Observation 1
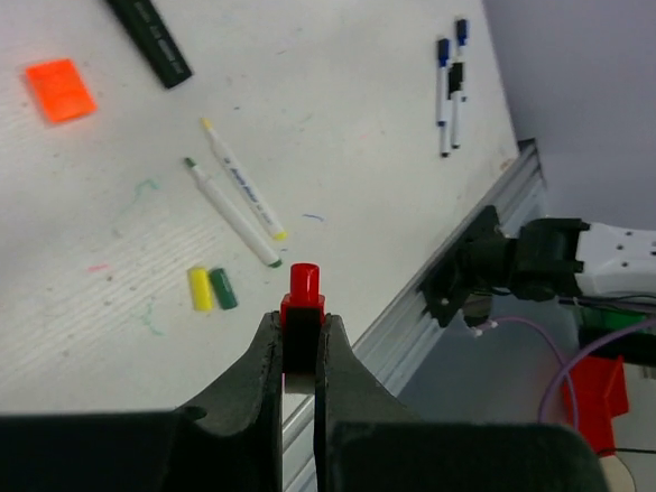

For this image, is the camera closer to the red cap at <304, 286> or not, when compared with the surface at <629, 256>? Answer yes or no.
yes

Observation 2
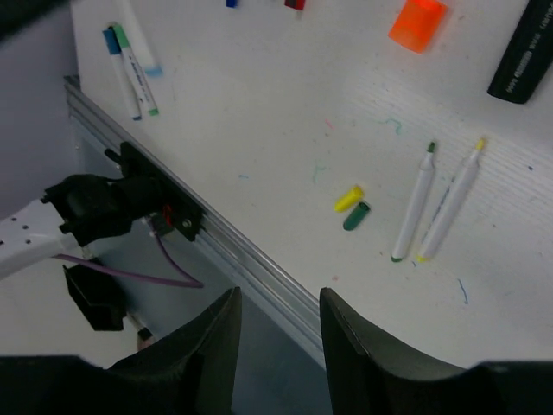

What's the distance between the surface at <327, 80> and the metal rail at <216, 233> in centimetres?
It comes to 28.5 cm.

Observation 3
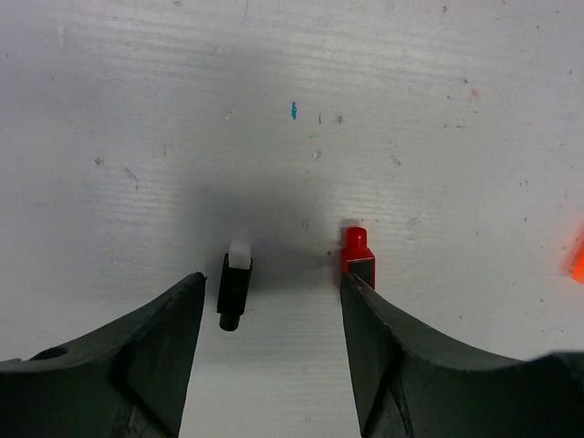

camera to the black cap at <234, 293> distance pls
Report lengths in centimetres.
15.2 cm, roughly.

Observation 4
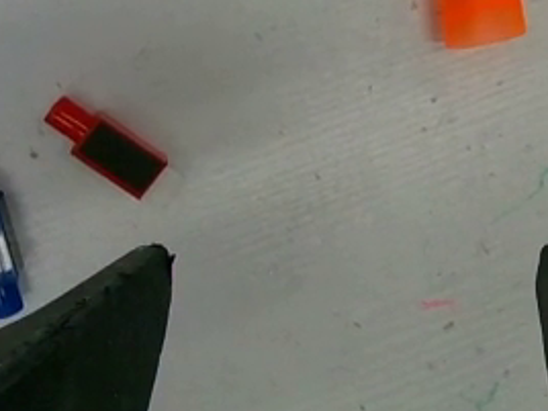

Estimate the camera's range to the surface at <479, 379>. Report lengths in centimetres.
Estimated at 28.4 cm.

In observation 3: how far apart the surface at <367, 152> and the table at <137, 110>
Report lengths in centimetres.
Looks like 9.0 cm.

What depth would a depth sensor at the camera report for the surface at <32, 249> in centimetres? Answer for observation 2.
Maybe 38.5 cm.

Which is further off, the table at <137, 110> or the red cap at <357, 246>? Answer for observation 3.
Farther: the red cap

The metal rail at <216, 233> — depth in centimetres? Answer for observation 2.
It's about 49.5 cm away.

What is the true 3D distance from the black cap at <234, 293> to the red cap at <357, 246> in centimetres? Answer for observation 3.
About 5.7 cm, straight-line.

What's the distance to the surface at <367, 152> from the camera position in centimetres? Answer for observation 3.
Around 14.6 cm.

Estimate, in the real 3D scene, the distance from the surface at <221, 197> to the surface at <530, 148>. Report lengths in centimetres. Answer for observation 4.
About 10.4 cm apart.

